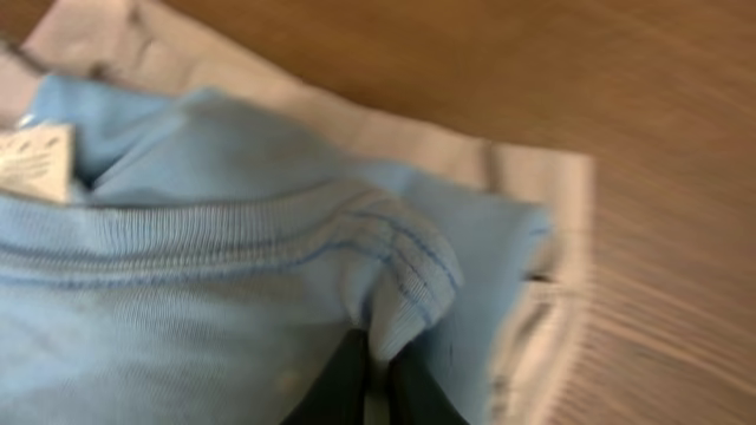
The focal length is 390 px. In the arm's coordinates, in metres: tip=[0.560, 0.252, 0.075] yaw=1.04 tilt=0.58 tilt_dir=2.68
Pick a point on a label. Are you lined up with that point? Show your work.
Label: at (38, 146)
Going straight down, the gripper lands at: (375, 349)
Offset right in the picture ≈ -0.100 m
Offset up in the picture ≈ 0.055 m
Picture right, in the arm's axes = (cos(yaw), sin(yaw)) = (cos(1.04), sin(1.04)) = (0.506, 0.862)
Picture up, in the arm's axes = (-sin(yaw), cos(yaw)) = (-0.862, 0.506)
Move = offset right · picture right + offset up · picture up = -0.100 · (0.506, 0.862) + 0.055 · (-0.862, 0.506) = (-0.098, -0.058) m
Target = tip + move = (0.560, 0.252) + (-0.098, -0.058) = (0.462, 0.194) m
Length of the move = √((-0.098)² + (-0.058)²) = 0.114 m
Lined up (within 0.02 m)? 0.114 ≥ 0.02, so no
